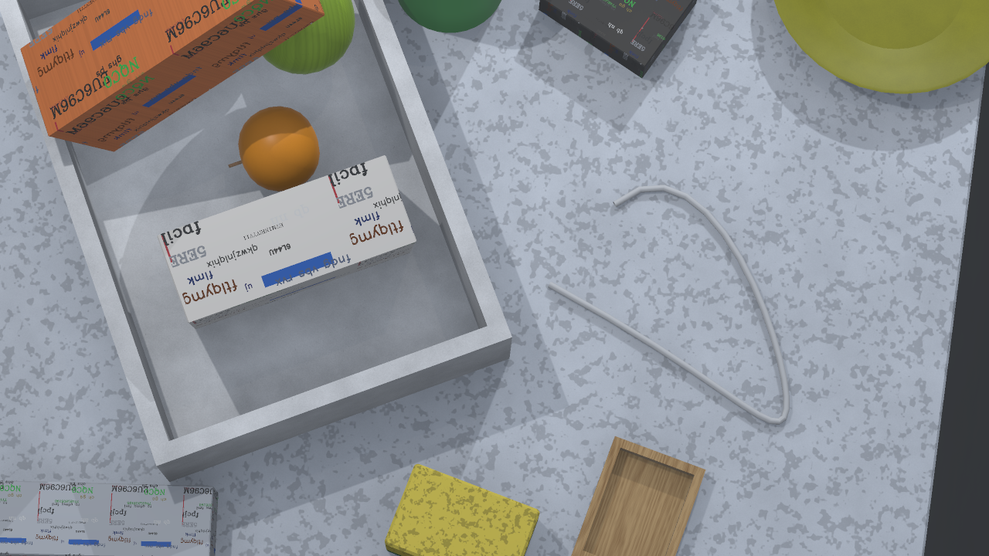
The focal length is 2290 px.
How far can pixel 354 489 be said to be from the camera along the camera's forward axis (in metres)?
1.643

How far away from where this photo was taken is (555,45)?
172.4 cm

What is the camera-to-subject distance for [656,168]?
5.587ft

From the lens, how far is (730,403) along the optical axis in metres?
1.663

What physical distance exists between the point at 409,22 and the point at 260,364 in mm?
284

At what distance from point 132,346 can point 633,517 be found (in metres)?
0.374

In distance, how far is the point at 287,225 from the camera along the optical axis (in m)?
1.577

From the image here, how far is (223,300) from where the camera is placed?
61.80 inches

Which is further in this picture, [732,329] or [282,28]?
[732,329]

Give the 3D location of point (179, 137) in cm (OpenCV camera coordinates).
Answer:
(-23.3, -10.4, 169.9)

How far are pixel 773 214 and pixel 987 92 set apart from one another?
513 mm

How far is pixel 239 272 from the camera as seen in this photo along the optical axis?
5.157ft

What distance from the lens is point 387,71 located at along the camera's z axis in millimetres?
1660

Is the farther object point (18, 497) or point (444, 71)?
point (444, 71)

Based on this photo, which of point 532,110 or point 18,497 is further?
point 532,110

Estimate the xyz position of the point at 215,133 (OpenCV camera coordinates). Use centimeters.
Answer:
(-20.7, -10.7, 170.0)

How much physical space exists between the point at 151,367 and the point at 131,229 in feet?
0.342
